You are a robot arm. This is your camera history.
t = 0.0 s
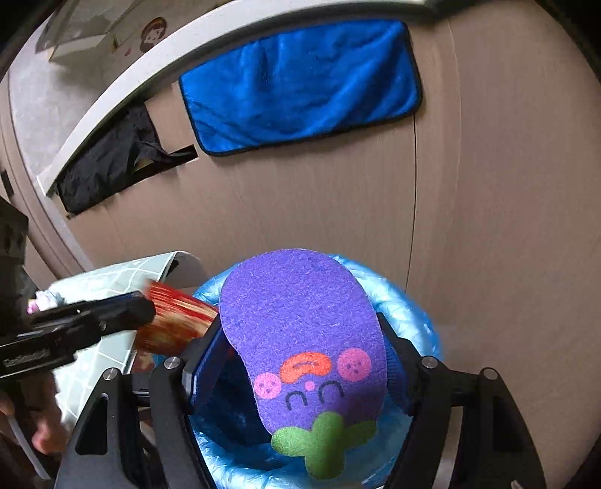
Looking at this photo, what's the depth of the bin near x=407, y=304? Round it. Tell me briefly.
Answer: Looks like 17cm.
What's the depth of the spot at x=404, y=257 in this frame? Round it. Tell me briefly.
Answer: About 43cm from the camera.
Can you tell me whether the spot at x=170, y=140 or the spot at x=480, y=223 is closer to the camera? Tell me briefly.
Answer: The spot at x=480, y=223 is nearer the lens.
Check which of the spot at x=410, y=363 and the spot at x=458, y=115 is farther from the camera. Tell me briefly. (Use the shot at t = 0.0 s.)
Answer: The spot at x=458, y=115.
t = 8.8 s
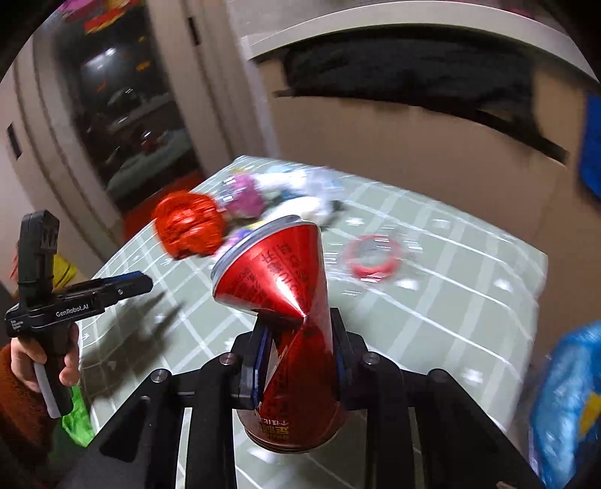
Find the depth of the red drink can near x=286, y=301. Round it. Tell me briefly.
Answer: Estimated at 7cm.
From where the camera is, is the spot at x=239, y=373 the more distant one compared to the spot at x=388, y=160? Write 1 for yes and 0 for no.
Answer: 0
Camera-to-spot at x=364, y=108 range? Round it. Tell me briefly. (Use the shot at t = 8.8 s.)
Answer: Depth: 47cm.
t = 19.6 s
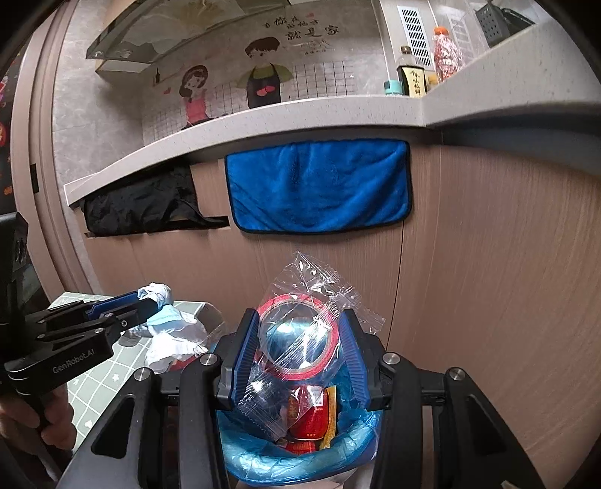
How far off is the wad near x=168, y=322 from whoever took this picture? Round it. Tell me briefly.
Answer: The wad near x=168, y=322 sits about 15cm away.
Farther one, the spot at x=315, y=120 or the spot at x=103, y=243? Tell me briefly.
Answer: The spot at x=103, y=243, by depth.
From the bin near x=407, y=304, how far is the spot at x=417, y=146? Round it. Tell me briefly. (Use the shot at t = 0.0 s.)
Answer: About 25cm apart.
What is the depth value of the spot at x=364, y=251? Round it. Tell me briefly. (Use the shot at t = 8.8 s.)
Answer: The spot at x=364, y=251 sits about 24cm away.
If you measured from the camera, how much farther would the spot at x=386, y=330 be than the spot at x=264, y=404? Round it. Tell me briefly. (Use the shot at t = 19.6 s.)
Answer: Roughly 41cm farther from the camera.
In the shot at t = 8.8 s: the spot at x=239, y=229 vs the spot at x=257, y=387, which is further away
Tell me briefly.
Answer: It would be the spot at x=239, y=229.
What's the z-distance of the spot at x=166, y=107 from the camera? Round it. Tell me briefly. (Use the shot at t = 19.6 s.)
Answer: Close to 94cm.
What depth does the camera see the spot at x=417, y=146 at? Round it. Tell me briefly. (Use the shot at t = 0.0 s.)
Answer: The spot at x=417, y=146 sits about 28cm away.
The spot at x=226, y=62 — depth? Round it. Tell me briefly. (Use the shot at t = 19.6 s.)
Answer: 78cm, roughly.
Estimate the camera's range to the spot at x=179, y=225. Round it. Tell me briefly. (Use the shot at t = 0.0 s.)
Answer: Looks like 49cm.
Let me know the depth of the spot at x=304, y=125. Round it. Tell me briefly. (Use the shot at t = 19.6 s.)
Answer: I'd estimate 35cm.
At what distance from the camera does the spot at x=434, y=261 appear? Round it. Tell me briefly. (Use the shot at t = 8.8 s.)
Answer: The depth is 21cm.
